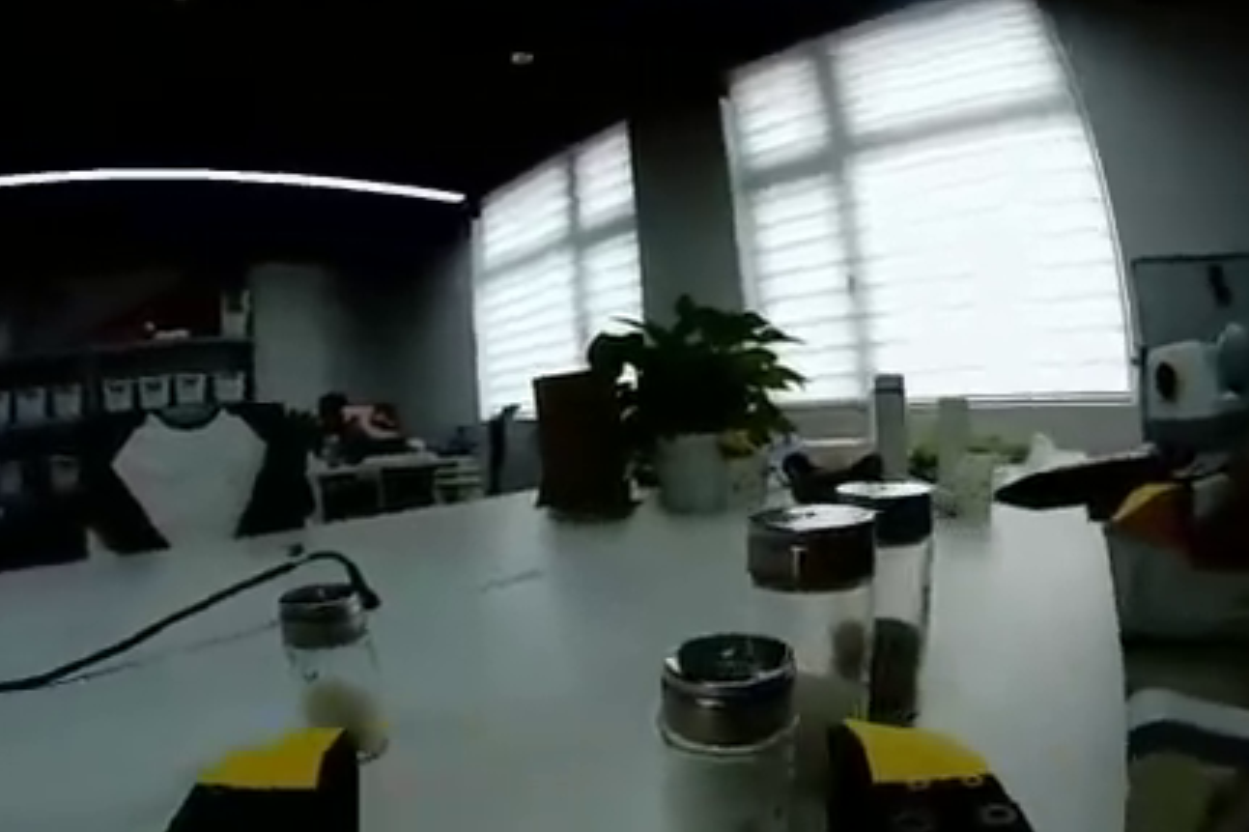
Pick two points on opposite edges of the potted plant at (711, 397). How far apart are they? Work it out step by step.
Actual size ≈ 29.8 cm
Endpoints: (626, 439), (780, 364)
Size in the image = √((780 - 626)² + (439 - 364)²) = 171 px
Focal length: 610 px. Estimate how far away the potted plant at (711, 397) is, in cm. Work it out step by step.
Distance = focal length × actual size / size in the image = 610 × 29.8 / 171 = 106.3 cm
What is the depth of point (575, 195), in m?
3.702
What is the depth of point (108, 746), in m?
0.245
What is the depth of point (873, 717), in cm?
28.4
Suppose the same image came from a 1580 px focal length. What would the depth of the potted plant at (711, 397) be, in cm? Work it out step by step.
Distance = focal length × actual size / size in the image = 1580 × 29.8 / 171 = 275.3 cm
